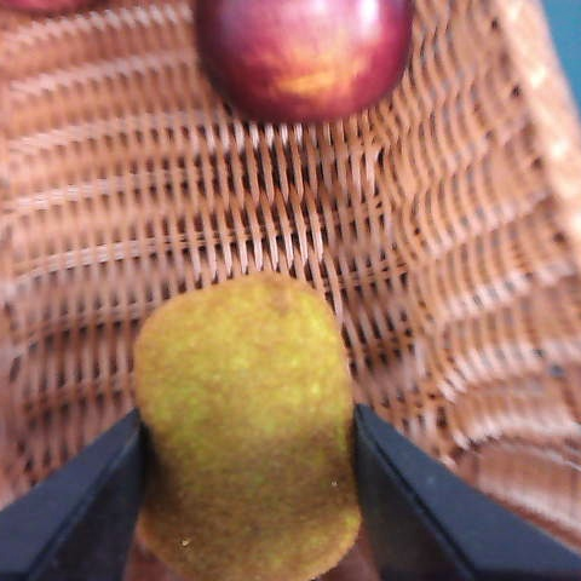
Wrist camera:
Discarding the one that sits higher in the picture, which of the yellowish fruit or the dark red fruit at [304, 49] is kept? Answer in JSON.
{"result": "the yellowish fruit"}
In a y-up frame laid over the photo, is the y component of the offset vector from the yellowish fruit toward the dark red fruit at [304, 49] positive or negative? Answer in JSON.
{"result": "positive"}
